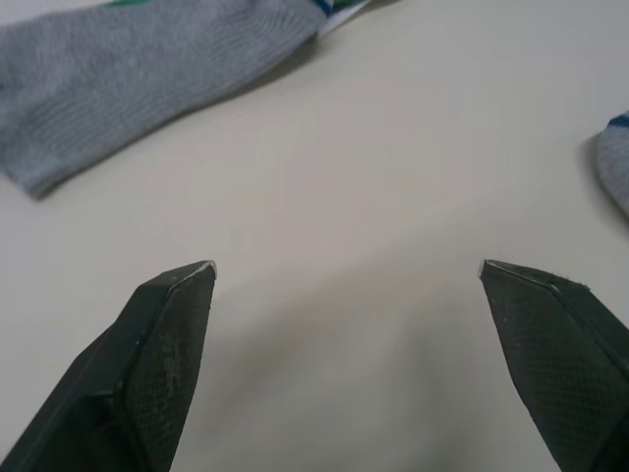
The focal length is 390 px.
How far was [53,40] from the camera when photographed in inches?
6.67

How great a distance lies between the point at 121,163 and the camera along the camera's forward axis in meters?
0.168

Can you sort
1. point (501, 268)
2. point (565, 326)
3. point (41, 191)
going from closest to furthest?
point (565, 326) → point (501, 268) → point (41, 191)

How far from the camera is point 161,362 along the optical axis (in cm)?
6.6

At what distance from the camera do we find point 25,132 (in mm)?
155

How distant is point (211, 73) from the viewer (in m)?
0.180

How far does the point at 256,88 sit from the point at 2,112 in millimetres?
108

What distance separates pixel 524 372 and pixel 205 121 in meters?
0.161

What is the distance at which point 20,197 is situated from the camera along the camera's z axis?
0.523ft

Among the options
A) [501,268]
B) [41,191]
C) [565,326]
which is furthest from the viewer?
[41,191]

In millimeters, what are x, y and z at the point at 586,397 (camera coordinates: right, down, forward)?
(44, 27, 63)

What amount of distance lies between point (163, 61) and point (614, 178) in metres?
0.206

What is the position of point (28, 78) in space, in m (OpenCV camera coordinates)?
(-0.125, -0.068, 0.166)

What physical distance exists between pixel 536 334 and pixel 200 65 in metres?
0.174

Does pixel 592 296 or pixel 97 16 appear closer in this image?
pixel 592 296

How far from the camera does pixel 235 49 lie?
0.182 meters

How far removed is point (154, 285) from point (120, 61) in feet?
0.472

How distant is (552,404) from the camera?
0.234 ft

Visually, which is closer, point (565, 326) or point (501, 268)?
point (565, 326)

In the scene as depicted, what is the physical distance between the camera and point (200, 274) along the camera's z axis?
0.091 m

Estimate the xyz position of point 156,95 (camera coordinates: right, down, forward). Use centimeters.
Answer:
(-7.1, -6.2, 17.3)

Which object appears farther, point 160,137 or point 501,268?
point 160,137

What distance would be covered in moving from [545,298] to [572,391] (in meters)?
0.017
